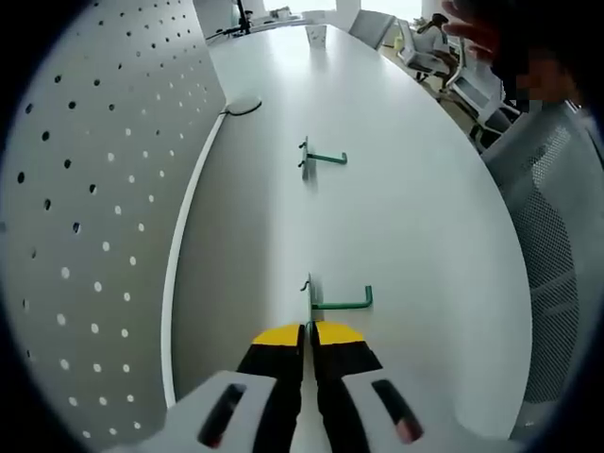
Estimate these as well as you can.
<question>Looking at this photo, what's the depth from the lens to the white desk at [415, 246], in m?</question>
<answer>0.138 m</answer>
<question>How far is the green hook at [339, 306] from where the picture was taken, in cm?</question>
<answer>12.5 cm</answer>
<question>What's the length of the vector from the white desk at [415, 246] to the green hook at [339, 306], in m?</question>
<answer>0.075 m</answer>
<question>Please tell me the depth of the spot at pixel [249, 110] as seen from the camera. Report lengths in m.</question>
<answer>0.244 m</answer>
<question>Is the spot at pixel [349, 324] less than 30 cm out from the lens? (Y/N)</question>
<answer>Y</answer>
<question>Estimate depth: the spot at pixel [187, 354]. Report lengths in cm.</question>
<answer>11.5 cm</answer>
